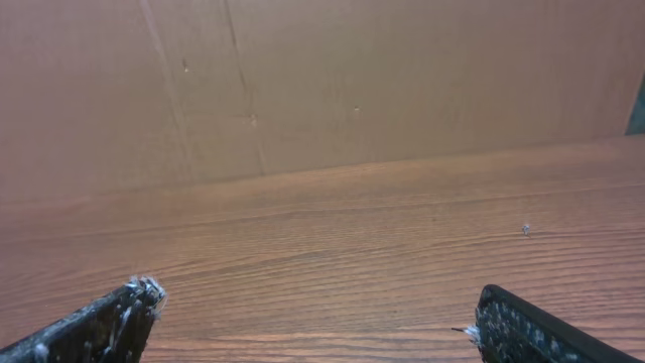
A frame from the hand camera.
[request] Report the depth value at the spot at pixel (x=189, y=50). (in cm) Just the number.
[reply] 56.4
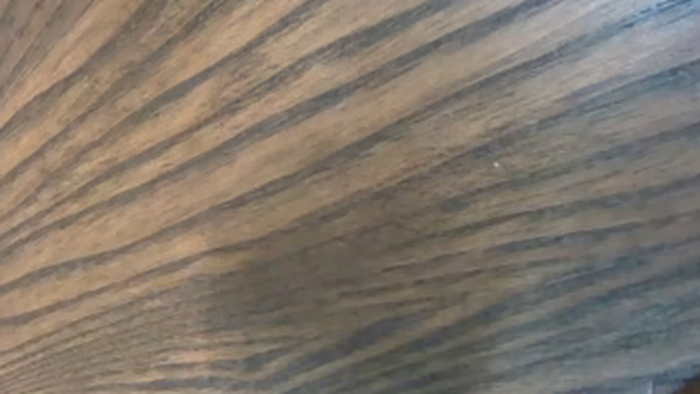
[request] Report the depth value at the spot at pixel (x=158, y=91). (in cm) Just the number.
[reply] 12.3
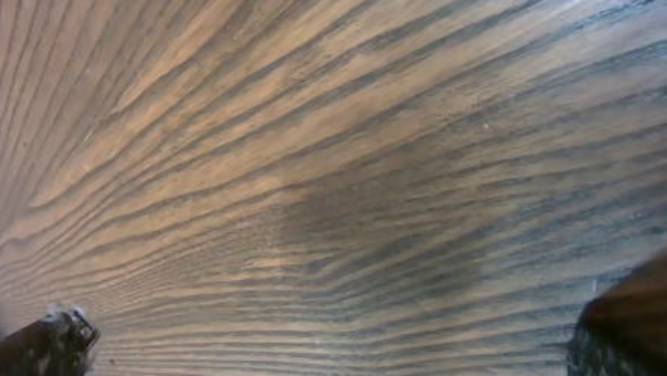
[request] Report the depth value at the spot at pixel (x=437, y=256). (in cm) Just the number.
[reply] 11.1
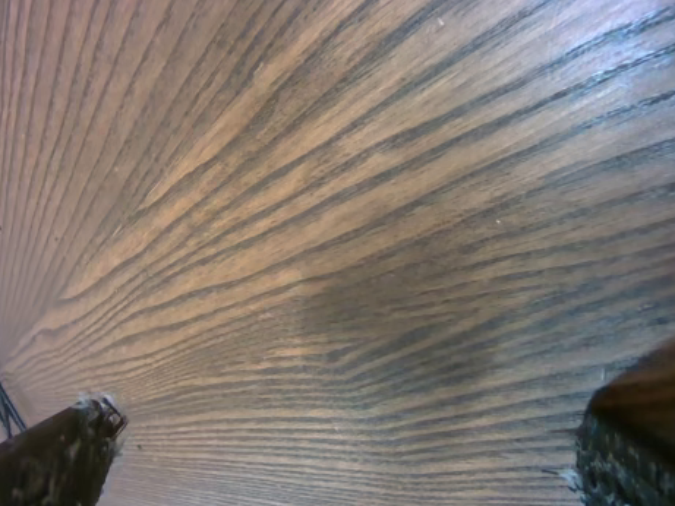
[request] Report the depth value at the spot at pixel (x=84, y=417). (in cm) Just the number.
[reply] 8.5
